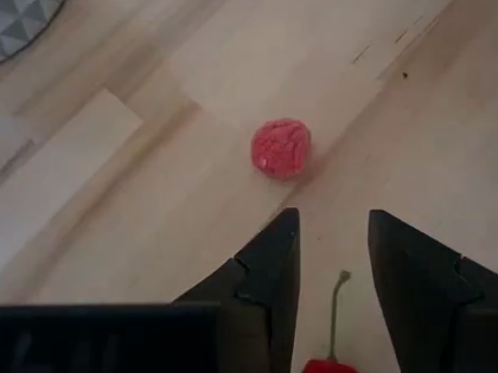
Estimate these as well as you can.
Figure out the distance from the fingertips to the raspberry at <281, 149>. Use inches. 2.7 in
